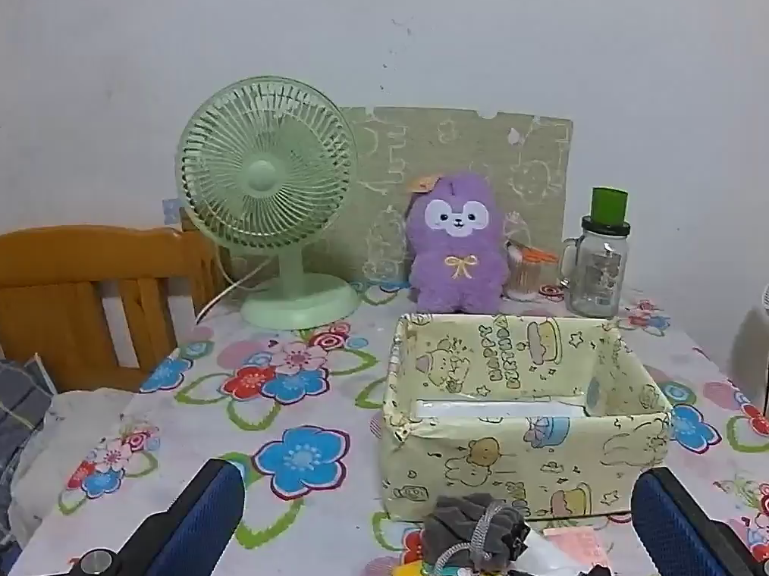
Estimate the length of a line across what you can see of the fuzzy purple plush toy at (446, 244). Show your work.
True size ≈ 13.4 cm
Edge pixels: (411, 248), (504, 240)
Apparent size = √((504 - 411)² + (248 - 240)²) = 93 px
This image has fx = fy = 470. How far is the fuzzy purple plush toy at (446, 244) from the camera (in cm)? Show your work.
Distance from the camera = focal length × true size / apparent size = 470 × 13.4 / 93 = 67.7 cm
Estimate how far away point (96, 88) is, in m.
0.58
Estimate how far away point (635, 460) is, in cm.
29.5
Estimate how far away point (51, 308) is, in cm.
71.7
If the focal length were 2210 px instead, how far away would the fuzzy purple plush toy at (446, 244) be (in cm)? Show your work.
Distance from the camera = focal length × true size / apparent size = 2210 × 13.4 / 93 = 318.4 cm
